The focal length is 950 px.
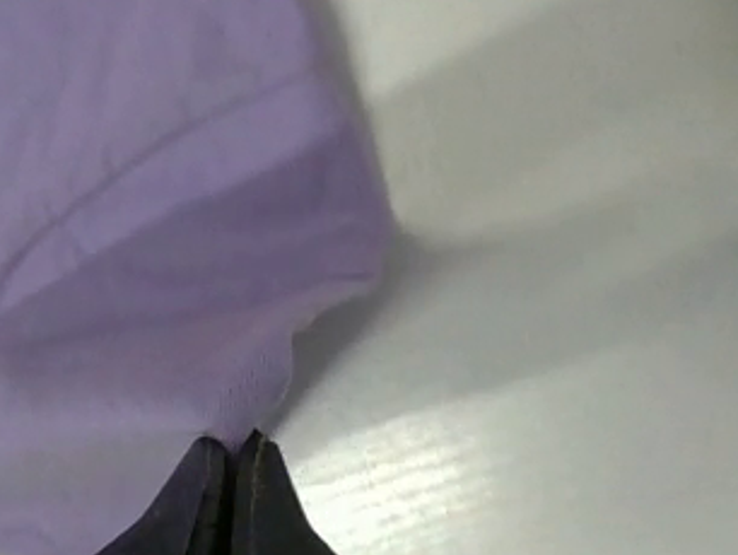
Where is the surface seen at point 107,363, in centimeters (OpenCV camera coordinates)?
(-7.2, 2.3, 25.3)

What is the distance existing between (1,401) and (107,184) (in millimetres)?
69

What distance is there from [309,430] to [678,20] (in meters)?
0.135

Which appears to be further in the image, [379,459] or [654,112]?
[379,459]

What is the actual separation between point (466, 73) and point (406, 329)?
65 mm

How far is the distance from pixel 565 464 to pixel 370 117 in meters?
0.102

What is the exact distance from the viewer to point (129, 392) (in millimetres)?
245

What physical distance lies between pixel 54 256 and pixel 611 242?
0.491ft

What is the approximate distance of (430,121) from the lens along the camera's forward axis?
0.239 m

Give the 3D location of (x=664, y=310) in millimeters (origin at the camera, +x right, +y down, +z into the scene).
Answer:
(71, 8, 236)

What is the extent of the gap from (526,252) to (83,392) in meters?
0.123

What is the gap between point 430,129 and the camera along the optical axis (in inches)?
9.43

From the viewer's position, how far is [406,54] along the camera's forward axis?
9.36 inches

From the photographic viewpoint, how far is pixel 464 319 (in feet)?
0.806

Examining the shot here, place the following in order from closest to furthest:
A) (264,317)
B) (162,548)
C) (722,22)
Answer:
1. (162,548)
2. (722,22)
3. (264,317)

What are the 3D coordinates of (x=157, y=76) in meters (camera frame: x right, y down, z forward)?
(-0.056, -0.053, 0.249)

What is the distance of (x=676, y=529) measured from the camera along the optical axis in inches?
9.62

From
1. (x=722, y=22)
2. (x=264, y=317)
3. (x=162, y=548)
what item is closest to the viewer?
(x=162, y=548)

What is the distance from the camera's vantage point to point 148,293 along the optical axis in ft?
0.840

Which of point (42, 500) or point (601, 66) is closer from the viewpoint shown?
point (601, 66)

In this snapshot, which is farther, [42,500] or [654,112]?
[42,500]

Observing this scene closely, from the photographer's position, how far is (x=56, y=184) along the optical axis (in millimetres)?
260

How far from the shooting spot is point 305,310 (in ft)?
0.814
